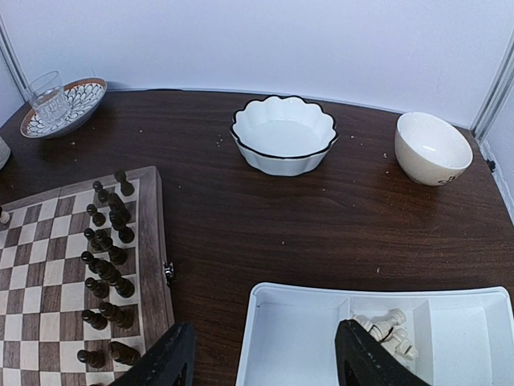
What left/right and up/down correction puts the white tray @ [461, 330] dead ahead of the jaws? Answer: Right by 0.208 m, then down by 0.129 m
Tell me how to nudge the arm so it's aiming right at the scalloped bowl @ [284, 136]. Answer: Right by 0.032 m, then up by 0.004 m
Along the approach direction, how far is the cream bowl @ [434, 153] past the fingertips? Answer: 0.280 m
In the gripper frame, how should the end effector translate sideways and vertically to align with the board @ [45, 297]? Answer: Left by 0.227 m, then down by 0.097 m
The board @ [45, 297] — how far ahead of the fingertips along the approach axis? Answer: 0.082 m
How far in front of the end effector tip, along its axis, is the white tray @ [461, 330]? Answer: 0.068 m
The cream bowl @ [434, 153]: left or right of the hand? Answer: Right
